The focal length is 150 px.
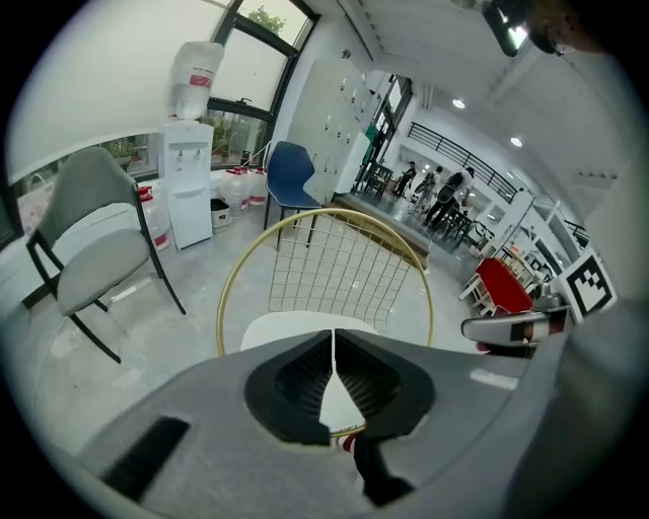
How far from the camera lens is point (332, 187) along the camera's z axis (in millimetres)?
2187

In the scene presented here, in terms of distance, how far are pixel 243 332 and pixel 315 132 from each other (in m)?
1.808

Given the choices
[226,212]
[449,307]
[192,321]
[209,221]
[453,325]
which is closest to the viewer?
[192,321]

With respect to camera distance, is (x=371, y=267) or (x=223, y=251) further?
(x=371, y=267)

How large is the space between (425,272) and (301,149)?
2.144 meters

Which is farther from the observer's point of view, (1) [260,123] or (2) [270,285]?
(1) [260,123]

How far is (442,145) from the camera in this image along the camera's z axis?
372.7cm

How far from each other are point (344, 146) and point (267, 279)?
1.888 m

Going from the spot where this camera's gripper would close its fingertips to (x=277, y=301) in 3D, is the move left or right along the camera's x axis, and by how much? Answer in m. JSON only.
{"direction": "left", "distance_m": 0.326}

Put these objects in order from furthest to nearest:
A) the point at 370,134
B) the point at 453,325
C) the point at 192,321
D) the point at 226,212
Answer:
1. the point at 370,134
2. the point at 453,325
3. the point at 226,212
4. the point at 192,321

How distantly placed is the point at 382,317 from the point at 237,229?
1.454 metres

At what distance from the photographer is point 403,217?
292.7cm

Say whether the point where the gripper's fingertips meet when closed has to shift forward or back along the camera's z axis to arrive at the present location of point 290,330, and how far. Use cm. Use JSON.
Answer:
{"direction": "forward", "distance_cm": 24.8}

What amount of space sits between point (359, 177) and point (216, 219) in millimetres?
2942

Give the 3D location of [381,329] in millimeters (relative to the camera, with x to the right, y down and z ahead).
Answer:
(380, 516, 1007)

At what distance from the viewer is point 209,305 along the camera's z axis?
713 mm

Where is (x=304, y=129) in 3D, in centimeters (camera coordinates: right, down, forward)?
(-25.0, -135.8, 133.3)

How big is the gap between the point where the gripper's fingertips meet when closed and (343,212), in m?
0.307

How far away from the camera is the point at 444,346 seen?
1049 millimetres

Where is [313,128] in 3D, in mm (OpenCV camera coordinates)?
(-149, -1327, 1293)

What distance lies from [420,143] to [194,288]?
21.508ft

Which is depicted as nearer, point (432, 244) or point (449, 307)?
point (449, 307)

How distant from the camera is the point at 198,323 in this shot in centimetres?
61.6

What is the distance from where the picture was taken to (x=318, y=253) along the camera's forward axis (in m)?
1.454

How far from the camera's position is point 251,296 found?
2.843 feet

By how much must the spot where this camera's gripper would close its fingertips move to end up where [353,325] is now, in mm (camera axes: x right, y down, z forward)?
(68, 155, 333)

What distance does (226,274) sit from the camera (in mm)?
908
